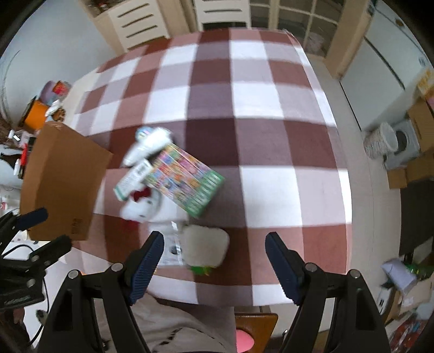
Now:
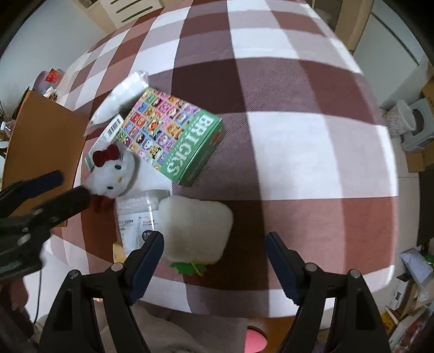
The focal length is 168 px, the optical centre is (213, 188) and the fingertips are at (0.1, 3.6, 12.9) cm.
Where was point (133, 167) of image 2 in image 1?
[158, 200]
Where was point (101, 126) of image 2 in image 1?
[129, 166]
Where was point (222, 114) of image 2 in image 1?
[221, 166]
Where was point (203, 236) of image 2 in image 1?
[212, 251]
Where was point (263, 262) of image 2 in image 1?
[248, 267]
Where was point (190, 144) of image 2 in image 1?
[205, 194]
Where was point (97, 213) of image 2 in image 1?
[124, 231]
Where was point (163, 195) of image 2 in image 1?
[184, 223]
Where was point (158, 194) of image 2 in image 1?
[181, 223]
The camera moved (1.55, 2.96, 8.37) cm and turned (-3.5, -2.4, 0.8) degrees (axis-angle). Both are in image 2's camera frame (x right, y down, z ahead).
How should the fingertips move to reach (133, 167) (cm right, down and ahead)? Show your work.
Same point in image 1: (158, 200)
Lens distortion: too large to triangulate
Depth ≈ 18.9 cm
Right of the camera ≈ -9.8 cm
Down from the camera ≈ -2.6 cm
Offset = (right, down, depth) − fingertips = (-9.8, -2.6, 18.9) − (0.1, 3.6, 12.9) = (-9.9, -6.2, 6.0) cm
Would the fingertips close on that exact spot? no
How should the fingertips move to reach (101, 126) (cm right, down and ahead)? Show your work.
Same point in image 1: (129, 166)
Lens distortion: too large to triangulate
Depth ≈ 21.4 cm
Right of the camera ≈ -18.2 cm
Down from the camera ≈ -10.0 cm
Offset = (right, down, depth) − fingertips = (-18.2, -10.0, 21.4) − (0.1, 3.6, 12.9) = (-18.3, -13.6, 8.5) cm
Would the fingertips close on that exact spot? no
